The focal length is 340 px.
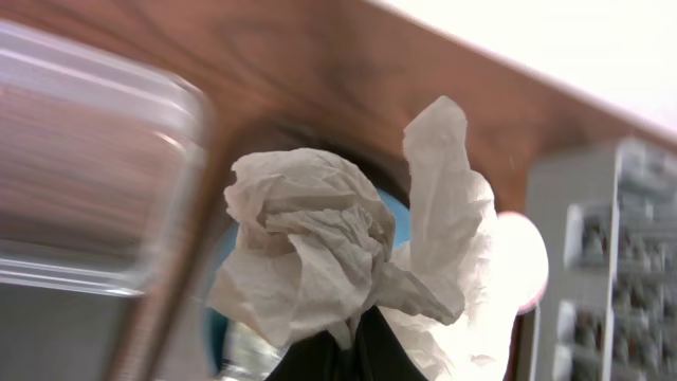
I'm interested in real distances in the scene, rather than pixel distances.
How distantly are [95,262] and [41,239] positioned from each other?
0.04 meters

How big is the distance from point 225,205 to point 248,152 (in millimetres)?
52

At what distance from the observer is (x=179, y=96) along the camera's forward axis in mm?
304

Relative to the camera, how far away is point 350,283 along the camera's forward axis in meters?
0.08

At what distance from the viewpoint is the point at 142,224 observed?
0.28 m

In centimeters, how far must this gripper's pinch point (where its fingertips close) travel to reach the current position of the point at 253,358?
19.0

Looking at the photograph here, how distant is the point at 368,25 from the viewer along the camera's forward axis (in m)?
0.38

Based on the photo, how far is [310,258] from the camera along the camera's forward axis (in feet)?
0.26

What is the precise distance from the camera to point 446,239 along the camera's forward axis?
12.1 cm

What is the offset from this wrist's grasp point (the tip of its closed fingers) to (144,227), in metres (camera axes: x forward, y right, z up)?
(0.185, -0.161, 0.004)

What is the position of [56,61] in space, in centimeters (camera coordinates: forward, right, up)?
(27.7, -23.2, 10.6)

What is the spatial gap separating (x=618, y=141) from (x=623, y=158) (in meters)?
0.19

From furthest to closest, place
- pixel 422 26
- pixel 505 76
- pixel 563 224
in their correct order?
pixel 505 76 > pixel 422 26 > pixel 563 224

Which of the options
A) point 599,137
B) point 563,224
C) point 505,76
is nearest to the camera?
point 563,224

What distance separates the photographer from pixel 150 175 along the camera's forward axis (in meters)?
0.29

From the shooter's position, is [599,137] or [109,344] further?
[599,137]

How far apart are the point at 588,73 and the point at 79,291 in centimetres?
57.3

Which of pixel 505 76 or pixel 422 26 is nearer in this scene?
pixel 422 26

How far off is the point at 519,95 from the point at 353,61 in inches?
8.84

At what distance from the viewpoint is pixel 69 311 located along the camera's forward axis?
256 millimetres

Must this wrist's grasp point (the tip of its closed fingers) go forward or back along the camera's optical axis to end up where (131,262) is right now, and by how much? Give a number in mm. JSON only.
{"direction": "forward", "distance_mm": 178}

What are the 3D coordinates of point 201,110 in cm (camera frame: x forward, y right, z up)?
(30.9, -12.6, 7.3)

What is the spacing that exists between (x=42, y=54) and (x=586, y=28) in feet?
1.65

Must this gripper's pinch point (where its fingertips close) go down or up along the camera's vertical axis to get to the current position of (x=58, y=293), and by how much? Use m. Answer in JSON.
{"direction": "down", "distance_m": 0.043}

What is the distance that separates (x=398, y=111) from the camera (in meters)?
0.37

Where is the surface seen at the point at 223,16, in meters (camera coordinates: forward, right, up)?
(0.327, -0.113, 0.168)

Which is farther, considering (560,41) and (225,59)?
(560,41)
